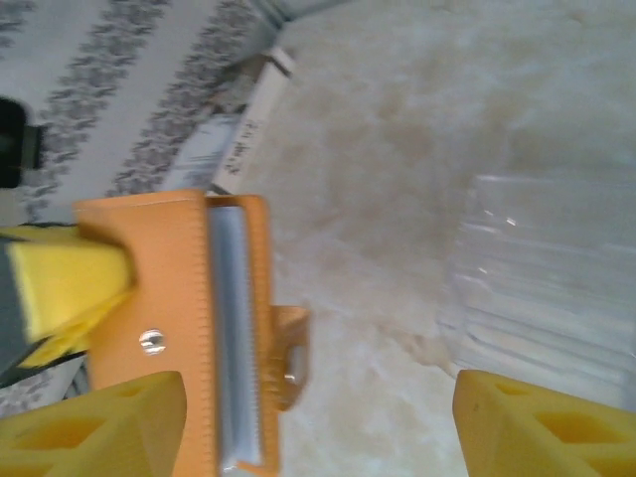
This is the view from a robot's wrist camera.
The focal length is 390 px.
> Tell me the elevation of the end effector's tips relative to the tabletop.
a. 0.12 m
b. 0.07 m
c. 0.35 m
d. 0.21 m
d
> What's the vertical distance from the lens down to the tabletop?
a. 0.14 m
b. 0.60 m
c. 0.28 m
c
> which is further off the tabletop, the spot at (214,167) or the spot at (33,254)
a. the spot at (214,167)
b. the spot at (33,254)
b
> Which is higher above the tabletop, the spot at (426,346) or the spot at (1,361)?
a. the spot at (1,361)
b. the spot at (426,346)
a
